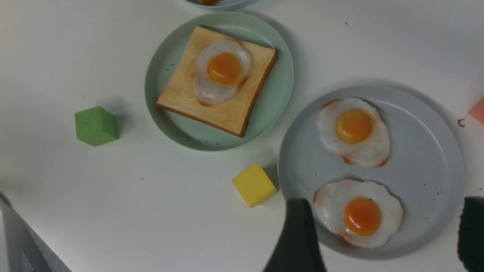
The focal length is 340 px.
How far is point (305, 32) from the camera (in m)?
0.442
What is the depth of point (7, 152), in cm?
47.2
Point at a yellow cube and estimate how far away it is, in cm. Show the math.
Position in the image: (252, 183)
Edges: (244, 171), (264, 201)
Size in pixels = √((264 - 244)² + (201 - 171)²) = 36 px
Real size ≈ 3.9 cm
Depth = focal length × real size / size in pixels = 340 × 3.9 / 36 = 36.8 cm
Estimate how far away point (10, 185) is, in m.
0.457
